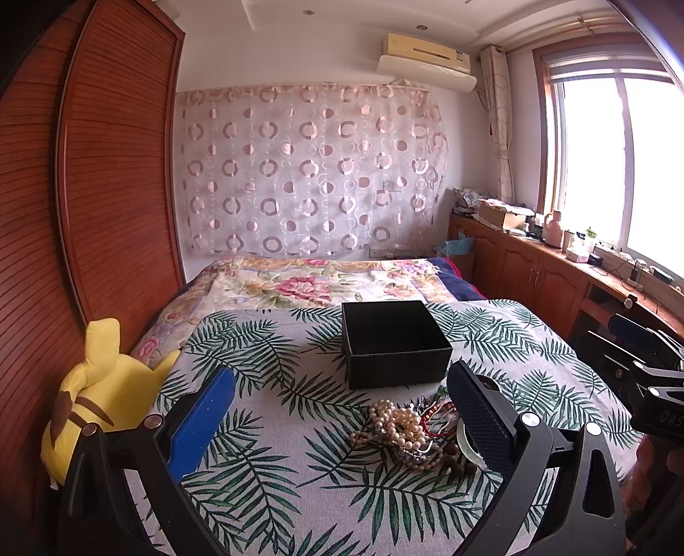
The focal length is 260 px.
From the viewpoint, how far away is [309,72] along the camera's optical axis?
61.98 inches

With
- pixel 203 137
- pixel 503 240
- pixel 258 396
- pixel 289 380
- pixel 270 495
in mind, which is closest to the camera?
pixel 270 495

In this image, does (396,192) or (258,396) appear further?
(396,192)

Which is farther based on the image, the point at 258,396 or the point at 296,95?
the point at 296,95

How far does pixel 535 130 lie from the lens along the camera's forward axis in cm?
135.2

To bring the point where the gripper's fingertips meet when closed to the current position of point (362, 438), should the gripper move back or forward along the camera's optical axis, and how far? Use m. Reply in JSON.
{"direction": "forward", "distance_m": 0.112}

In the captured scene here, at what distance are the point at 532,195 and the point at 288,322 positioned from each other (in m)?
2.136

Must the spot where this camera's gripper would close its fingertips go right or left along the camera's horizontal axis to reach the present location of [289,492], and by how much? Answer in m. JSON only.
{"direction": "left", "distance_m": 0.047}

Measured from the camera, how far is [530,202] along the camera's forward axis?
1.624 meters

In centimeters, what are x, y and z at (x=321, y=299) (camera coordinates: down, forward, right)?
(3.6, 112.8, -8.6)

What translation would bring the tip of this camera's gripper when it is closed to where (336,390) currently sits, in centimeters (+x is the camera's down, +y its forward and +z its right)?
(8.8, 17.9, -0.6)

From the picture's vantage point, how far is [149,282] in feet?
2.999

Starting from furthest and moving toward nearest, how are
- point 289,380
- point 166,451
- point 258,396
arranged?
point 289,380 > point 258,396 > point 166,451

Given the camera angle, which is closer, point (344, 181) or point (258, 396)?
point (258, 396)

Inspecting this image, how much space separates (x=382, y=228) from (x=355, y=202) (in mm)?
326

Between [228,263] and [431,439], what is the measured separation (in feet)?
4.574

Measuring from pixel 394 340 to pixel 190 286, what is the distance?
1.162m

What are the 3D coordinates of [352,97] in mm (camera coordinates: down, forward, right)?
(-1564, 1701, 93)

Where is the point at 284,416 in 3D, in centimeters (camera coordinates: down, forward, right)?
(14.2, 26.9, -6.4)

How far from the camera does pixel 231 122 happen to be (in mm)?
1662

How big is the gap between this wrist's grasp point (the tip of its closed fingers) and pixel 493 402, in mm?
78

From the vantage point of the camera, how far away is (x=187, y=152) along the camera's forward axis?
169.0 cm

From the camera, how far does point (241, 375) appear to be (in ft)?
1.064

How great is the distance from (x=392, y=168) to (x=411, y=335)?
194.5 centimetres

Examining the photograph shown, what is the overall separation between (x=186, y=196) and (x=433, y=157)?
2.144 metres

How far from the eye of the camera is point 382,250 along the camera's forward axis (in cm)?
228.6

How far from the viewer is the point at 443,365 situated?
30.3 centimetres
